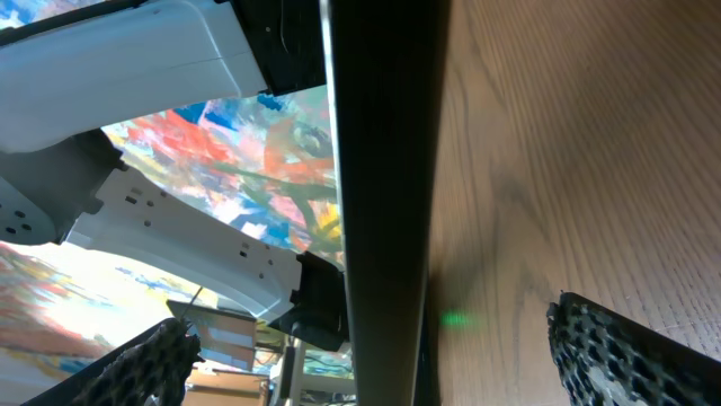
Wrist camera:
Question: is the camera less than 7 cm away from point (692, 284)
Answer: No.

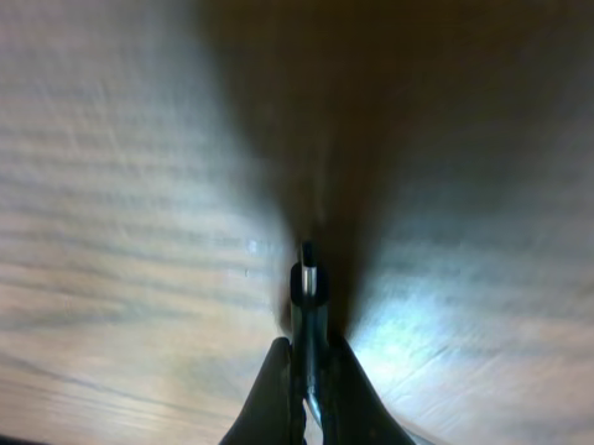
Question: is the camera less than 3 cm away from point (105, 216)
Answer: No.

